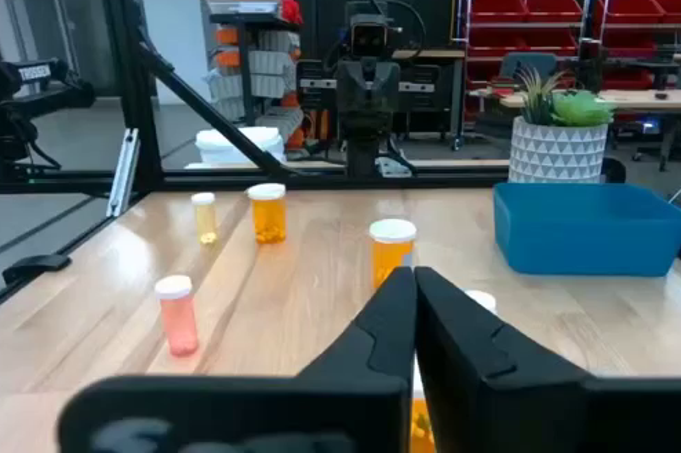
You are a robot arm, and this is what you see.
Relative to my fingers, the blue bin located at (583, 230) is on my right.
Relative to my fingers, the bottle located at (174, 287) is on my left.
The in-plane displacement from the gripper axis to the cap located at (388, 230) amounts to 0.9 cm to the right and 11.5 cm down.
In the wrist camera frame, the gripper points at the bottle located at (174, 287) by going down.
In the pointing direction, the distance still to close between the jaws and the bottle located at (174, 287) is 20.2 cm.
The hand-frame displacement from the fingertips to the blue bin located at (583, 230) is 20.8 cm to the right, 12.4 cm down and 31.8 cm forward.
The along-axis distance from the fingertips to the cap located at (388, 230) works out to 29.7 cm.
